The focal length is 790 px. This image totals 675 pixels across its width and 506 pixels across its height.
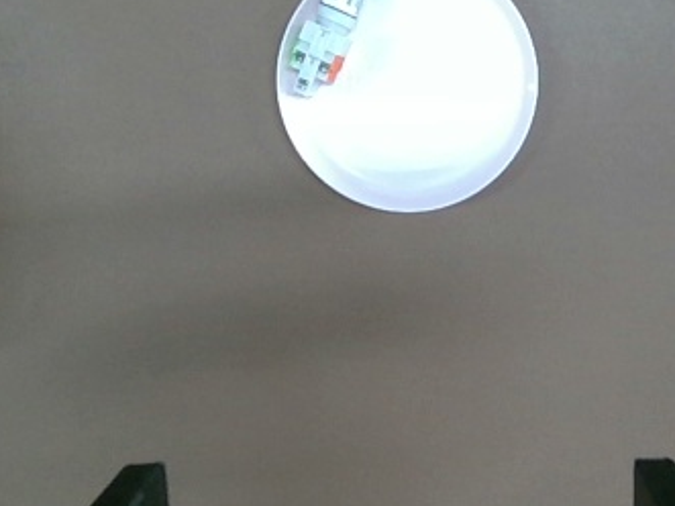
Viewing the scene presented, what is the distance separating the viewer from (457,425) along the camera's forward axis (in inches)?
24.20

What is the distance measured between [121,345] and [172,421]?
0.071 meters

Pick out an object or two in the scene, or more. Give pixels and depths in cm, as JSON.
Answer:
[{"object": "pink plate", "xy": [449, 135], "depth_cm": 56.7}]

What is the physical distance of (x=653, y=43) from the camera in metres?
0.532

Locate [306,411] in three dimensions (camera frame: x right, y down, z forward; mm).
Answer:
(-21, 121, 629)

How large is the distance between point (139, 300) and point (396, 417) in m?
0.215

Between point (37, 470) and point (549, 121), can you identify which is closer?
point (549, 121)

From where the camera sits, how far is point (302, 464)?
0.639m

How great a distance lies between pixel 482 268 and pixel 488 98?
126mm

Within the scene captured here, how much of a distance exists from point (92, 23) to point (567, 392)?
17.56 inches

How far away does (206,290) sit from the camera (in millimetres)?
620

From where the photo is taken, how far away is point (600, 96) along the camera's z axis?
1.790 feet

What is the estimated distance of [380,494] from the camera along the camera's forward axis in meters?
0.636

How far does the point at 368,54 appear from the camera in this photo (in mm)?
564

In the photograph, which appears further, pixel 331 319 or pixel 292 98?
pixel 331 319

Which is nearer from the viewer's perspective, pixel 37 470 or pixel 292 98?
pixel 292 98

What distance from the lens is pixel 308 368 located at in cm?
62.2

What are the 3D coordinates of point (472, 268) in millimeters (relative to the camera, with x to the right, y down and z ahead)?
(101, 11, 587)
